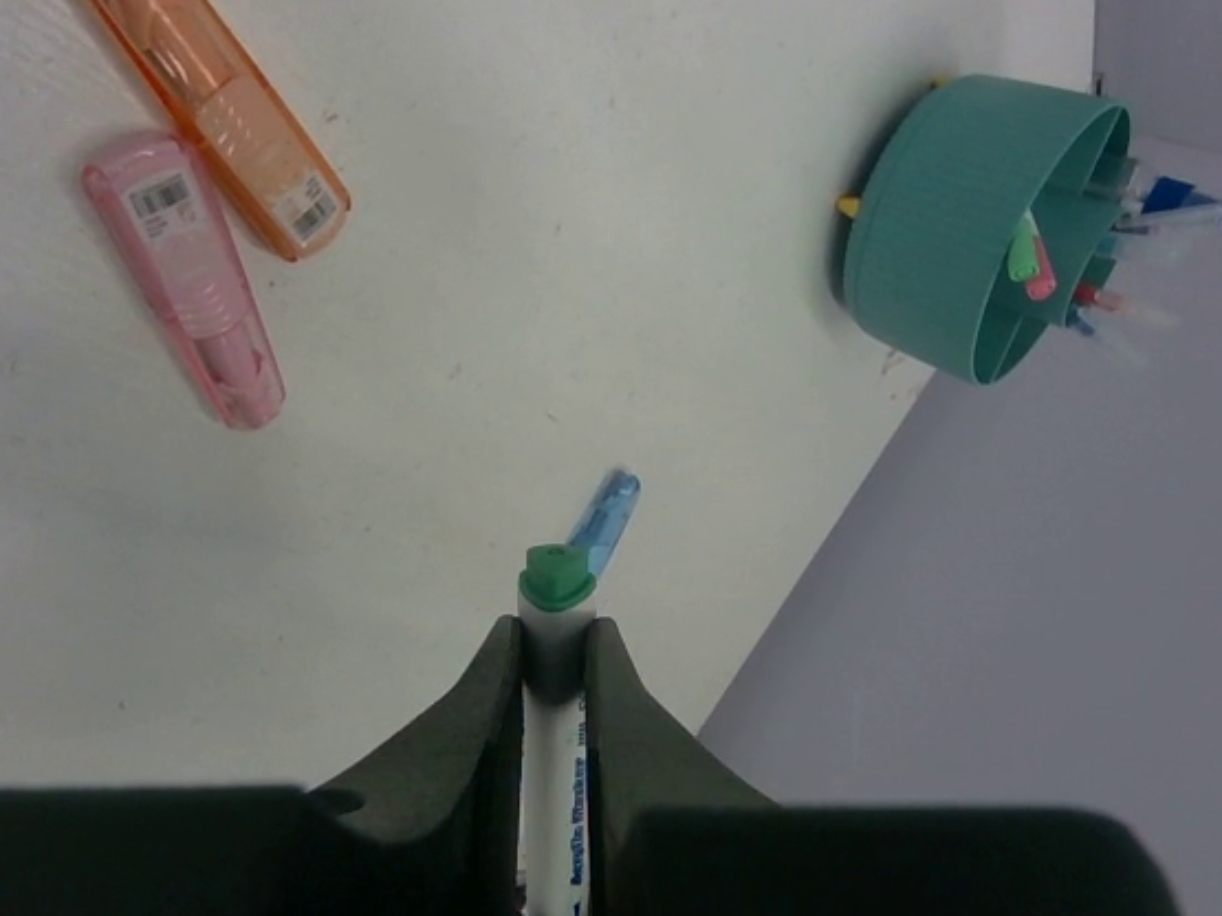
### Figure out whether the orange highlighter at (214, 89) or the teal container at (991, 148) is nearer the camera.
That's the orange highlighter.

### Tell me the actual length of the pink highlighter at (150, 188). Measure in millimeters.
Around 82 millimetres, longest side.

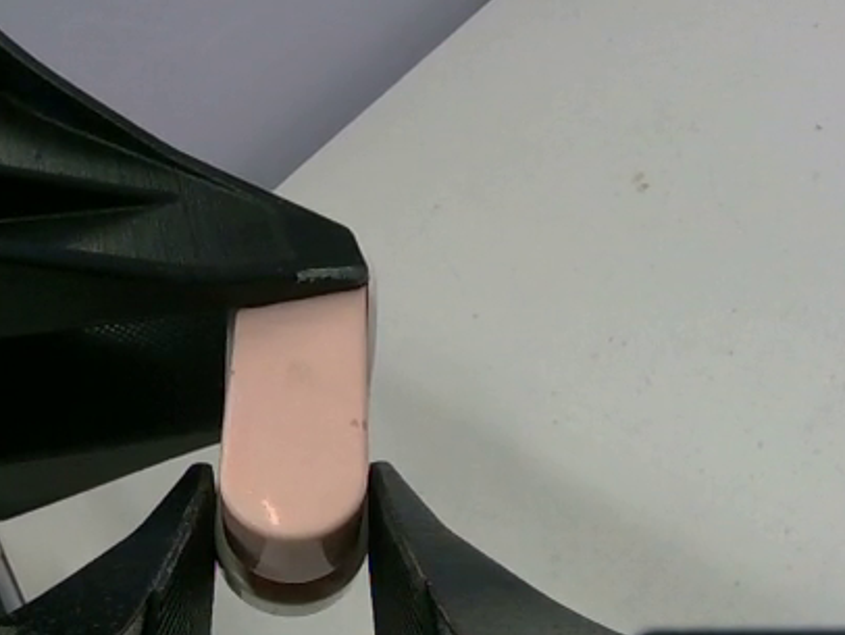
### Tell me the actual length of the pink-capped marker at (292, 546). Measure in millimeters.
Around 49 millimetres, longest side.

